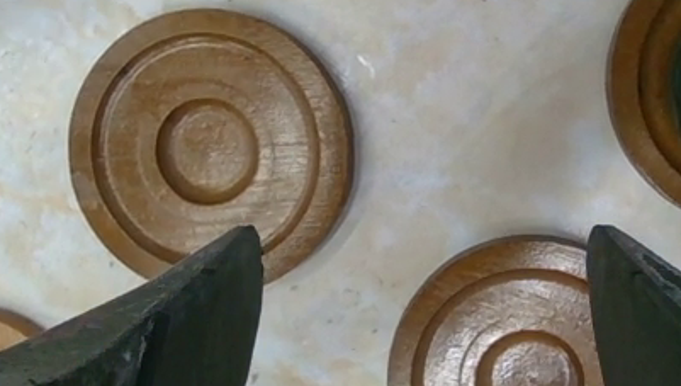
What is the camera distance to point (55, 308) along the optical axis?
12.65 inches

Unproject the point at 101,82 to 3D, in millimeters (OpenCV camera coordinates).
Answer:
(-91, -43, 295)

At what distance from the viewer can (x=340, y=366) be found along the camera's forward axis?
29.9cm

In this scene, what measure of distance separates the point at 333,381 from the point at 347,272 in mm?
44

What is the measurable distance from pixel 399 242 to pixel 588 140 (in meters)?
0.082

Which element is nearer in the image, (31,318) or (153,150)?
(153,150)

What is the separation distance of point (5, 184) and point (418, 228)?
0.555ft

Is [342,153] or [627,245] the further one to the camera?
[342,153]

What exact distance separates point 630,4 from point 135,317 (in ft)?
0.716

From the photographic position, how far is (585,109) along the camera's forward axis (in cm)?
26.5

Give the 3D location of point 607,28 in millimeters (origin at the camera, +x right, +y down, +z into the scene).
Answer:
(99, -61, 259)

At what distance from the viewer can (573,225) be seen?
272 mm

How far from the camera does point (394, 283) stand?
0.290 metres

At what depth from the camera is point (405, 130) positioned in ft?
0.921

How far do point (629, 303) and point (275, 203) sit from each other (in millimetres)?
187

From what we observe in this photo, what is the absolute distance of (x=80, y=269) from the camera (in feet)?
1.038

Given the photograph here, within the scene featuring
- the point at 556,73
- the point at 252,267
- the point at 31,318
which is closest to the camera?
the point at 252,267

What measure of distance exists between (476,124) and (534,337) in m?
0.083

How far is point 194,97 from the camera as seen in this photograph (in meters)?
0.289

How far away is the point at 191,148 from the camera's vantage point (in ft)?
0.963

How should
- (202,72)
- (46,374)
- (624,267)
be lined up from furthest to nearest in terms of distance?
(202,72) > (624,267) > (46,374)

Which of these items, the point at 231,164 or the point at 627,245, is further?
the point at 231,164

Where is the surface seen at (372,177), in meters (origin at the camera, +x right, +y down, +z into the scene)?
(0.013, -0.006, 0.286)
